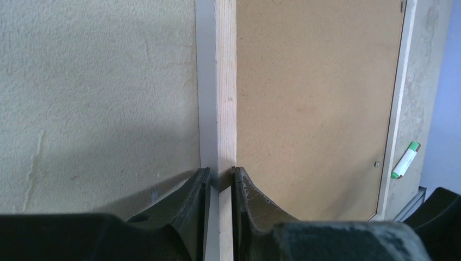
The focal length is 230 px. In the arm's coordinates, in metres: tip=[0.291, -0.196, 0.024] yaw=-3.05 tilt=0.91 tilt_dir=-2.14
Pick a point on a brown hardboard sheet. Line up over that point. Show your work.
Brown hardboard sheet: pixel (317, 45)
Where the gripper would land: (221, 172)
Gap right in the picture ≈ 0.118 m
Gap up in the picture ≈ 0.094 m
Picture right, in the arm's axes = (cos(yaw), sin(yaw)) = (cos(-3.05), sin(-3.05)) = (-0.996, -0.091)
Picture up, in the arm's axes = (-sin(yaw), cos(yaw)) = (0.091, -0.996)
Move = gap right × picture right + gap up × picture up = 0.118 × (-0.996, -0.091) + 0.094 × (0.091, -0.996) = (-0.109, -0.104) m
New position = tip + move = (0.291, -0.196) + (-0.109, -0.104) = (0.182, -0.300) m
Distance to move = √((-0.109)² + (-0.104)²) = 0.151 m
Lined up already (within 0.02 m)? 0.151 ≥ 0.02, so no
